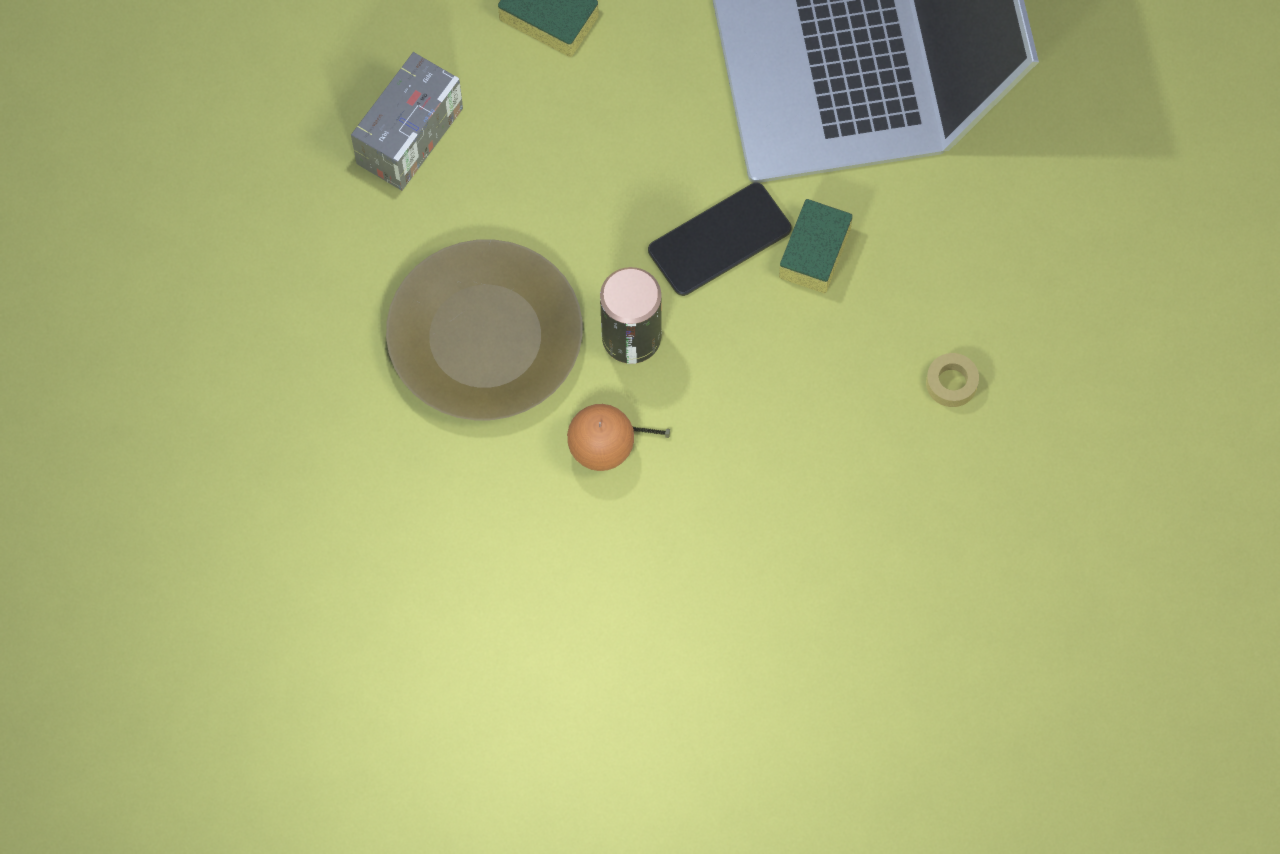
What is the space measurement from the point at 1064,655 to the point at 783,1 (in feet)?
2.733

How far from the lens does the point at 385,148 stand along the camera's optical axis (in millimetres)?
3531

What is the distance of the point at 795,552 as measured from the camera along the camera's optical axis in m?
3.438

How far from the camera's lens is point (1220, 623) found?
340.7 centimetres

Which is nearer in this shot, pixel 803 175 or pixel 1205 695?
pixel 1205 695

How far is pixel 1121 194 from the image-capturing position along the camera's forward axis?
3.589 m

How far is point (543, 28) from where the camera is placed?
3628 millimetres

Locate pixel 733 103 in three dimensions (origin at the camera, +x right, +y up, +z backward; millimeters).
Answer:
(106, 368, -3628)

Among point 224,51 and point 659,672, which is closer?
point 659,672

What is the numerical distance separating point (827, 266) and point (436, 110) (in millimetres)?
469

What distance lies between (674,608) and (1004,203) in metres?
0.606

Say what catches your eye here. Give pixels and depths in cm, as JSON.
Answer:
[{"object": "plate", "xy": [484, 329], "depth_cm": 353.0}, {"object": "sponge", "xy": [815, 246], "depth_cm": 352.5}]

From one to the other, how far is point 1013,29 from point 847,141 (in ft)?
0.810

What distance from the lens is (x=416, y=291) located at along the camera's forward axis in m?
3.533

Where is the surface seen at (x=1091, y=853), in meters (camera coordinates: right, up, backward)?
(0.470, -0.444, -3.317)

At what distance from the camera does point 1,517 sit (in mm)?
3457

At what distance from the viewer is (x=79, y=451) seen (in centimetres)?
348.4
